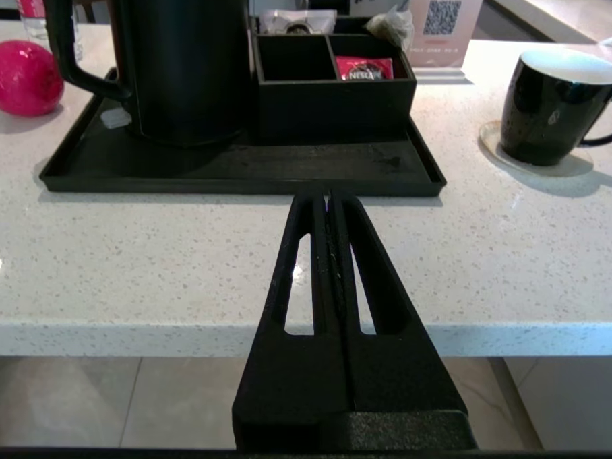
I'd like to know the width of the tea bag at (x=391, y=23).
About 4.6 cm.
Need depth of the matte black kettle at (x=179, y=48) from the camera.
About 38.7 cm.
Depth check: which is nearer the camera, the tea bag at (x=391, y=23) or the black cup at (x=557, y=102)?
The black cup.
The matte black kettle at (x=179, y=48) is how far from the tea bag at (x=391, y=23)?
About 24.6 cm.
